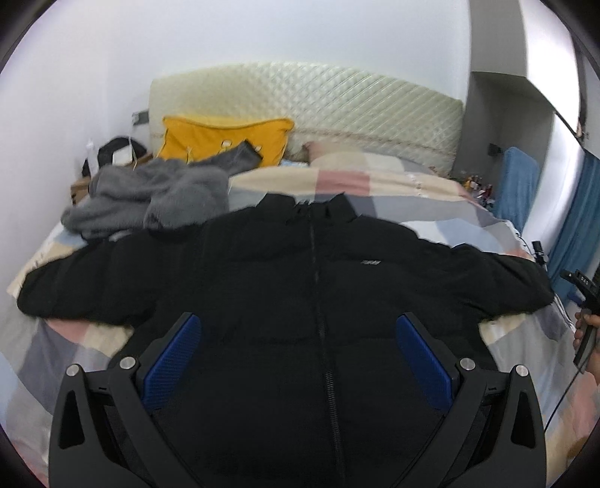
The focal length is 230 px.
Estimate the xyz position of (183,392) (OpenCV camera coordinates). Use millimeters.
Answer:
(-119, 150, 185)

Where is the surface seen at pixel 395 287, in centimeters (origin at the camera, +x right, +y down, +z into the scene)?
(15.0, 6.1, 32.8)

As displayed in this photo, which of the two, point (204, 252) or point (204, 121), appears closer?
point (204, 252)

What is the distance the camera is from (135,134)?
41.24 inches

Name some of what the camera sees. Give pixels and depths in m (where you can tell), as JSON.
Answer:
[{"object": "black puffer jacket", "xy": [293, 300], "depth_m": 0.310}, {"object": "nightstand", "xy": [80, 184]}, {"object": "grey fleece garment", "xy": [149, 198]}, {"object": "quilted cream headboard", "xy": [337, 101], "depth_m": 0.915}, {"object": "black bag", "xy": [120, 146], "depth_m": 0.972}, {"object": "yellow pillow", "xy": [224, 140], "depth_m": 0.892}]

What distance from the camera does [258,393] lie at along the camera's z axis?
0.192 meters

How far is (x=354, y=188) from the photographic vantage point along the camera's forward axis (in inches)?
27.49

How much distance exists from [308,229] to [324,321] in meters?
0.205

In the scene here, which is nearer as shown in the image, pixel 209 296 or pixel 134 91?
pixel 209 296

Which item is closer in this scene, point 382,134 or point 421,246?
point 421,246

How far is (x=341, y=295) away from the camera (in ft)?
1.037

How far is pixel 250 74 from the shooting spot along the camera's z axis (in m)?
0.841

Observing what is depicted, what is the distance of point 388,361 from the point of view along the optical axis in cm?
22.1

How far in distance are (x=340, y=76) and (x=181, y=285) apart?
1.070 m

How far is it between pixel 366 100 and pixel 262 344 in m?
1.101

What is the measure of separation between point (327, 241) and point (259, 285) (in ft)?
0.506

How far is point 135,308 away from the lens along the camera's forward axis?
27.4 cm

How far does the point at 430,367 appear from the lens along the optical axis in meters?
0.071
